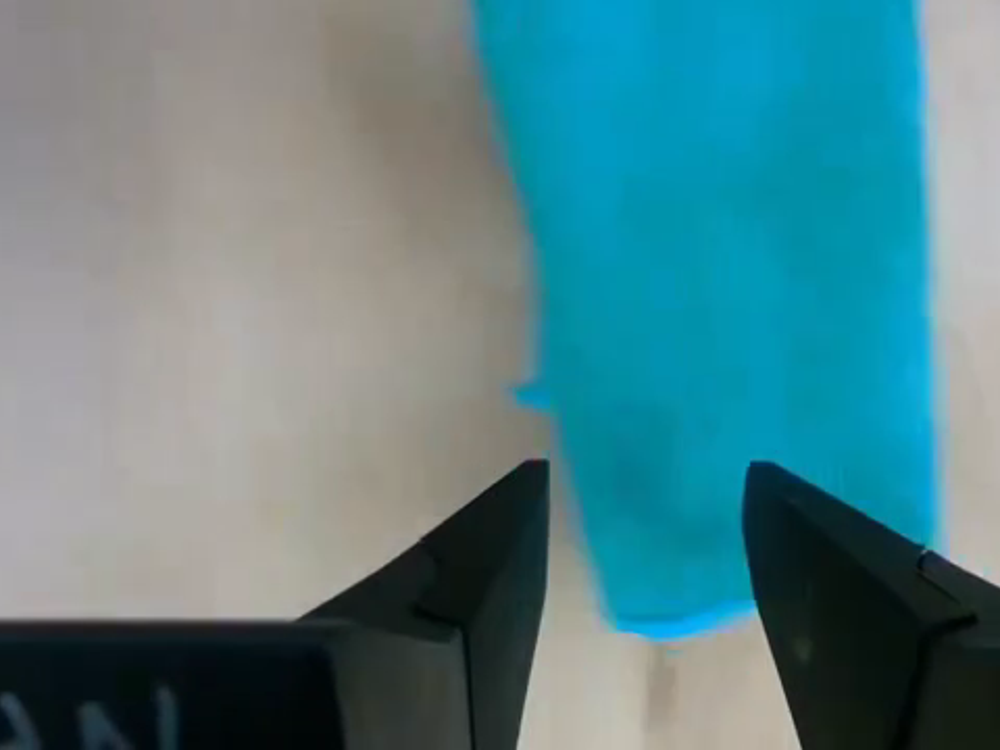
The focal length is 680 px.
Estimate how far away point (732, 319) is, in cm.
14.6
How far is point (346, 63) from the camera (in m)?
0.143
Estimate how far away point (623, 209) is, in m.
0.143
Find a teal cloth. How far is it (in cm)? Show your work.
Pixel: (711, 121)
Edge pixels: (541, 319), (928, 306)
Size in the image = √((928 − 541)² + (319 − 306)²) = 387 px
Actual size ≈ 9.0 cm
Distance from the camera = focal length × actual size ÷ size in the image = 680 × 9.0 ÷ 387 = 15.8 cm
